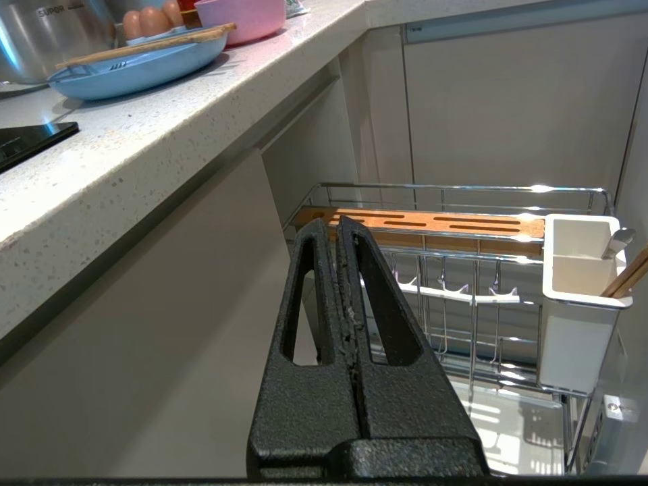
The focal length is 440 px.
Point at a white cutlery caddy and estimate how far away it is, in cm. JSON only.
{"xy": [581, 312], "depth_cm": 46.3}
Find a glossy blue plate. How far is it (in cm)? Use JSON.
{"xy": [119, 76], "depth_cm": 40.5}
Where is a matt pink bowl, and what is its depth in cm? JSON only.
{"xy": [260, 19], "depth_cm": 52.9}
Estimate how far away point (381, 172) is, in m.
0.826
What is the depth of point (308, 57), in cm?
49.6
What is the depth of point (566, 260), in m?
0.511
